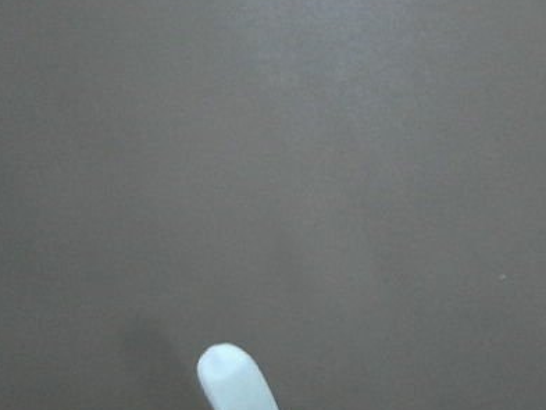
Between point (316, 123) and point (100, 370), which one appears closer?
point (100, 370)

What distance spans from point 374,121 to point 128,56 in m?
0.116

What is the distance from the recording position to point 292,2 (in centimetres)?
31.2

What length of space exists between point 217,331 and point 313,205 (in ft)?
0.221

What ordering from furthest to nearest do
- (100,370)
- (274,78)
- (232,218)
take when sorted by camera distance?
1. (274,78)
2. (232,218)
3. (100,370)

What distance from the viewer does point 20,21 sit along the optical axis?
30.7 cm

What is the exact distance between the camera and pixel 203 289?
0.865ft

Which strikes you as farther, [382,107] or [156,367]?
[382,107]

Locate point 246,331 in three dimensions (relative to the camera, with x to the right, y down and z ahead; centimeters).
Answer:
(-1.1, 5.1, 25.8)

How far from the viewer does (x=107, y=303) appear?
0.858ft

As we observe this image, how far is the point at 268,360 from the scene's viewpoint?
254mm

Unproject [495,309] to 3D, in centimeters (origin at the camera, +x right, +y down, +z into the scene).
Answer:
(9.3, 4.3, 26.1)

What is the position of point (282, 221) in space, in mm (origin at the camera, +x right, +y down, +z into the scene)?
(4, 7, 274)

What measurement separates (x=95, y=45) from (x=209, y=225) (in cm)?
10.2

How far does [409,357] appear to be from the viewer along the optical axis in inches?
10.02

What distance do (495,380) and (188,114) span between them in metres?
0.173

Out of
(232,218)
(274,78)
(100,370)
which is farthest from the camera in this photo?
(274,78)

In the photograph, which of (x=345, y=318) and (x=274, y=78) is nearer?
(x=345, y=318)

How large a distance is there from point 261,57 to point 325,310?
12.1 cm

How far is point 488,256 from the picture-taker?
26.9cm

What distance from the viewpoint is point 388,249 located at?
27.0cm

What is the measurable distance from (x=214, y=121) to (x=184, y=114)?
0.046 feet

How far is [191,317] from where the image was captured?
260mm
